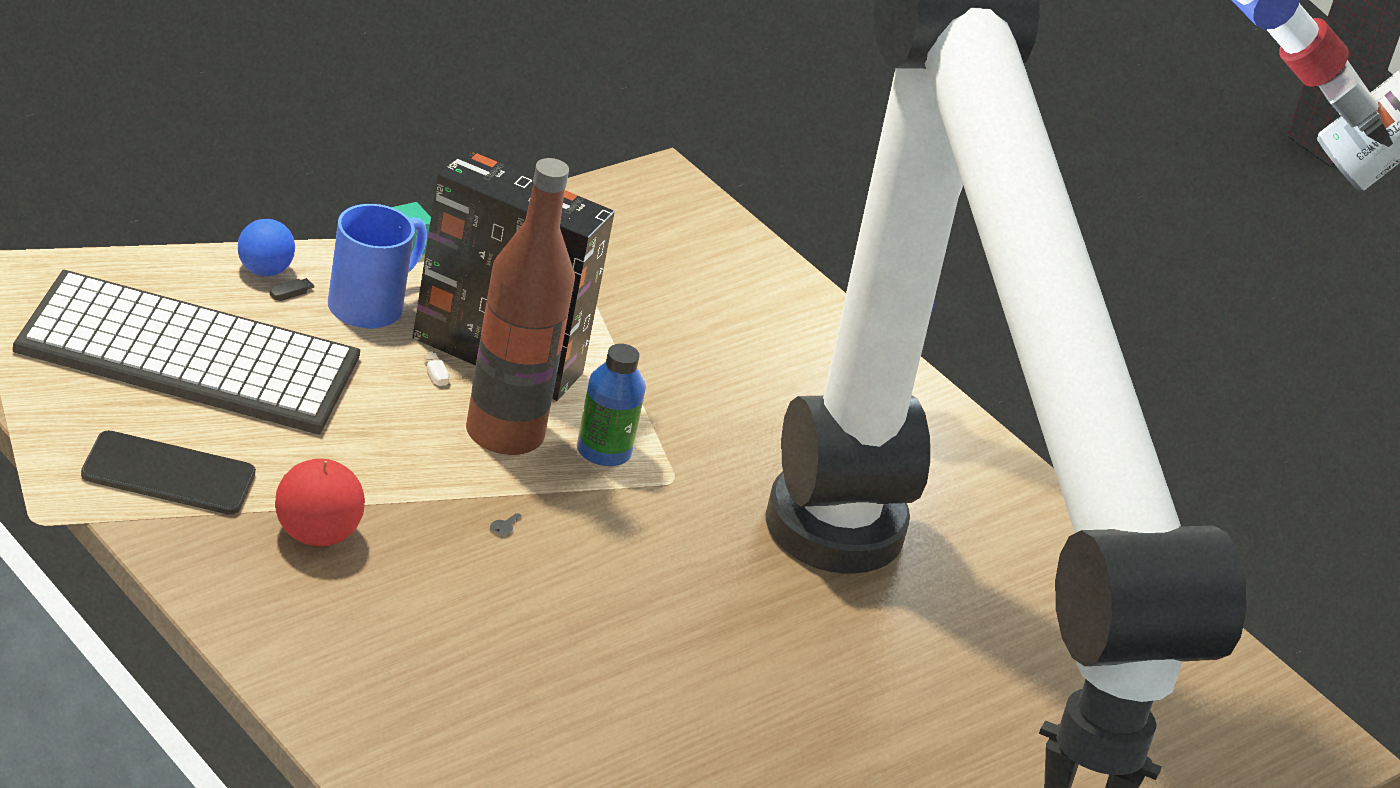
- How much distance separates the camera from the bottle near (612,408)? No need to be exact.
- Approximately 10 feet
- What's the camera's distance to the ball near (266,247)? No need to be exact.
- Approximately 10 feet
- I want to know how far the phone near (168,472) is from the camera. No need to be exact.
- Approximately 9 feet
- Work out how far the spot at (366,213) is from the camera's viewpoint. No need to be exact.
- Approximately 10 feet
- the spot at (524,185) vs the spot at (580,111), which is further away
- The spot at (580,111)
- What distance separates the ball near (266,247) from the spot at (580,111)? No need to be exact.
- Approximately 7 feet
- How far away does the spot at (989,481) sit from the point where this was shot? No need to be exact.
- Approximately 10 feet
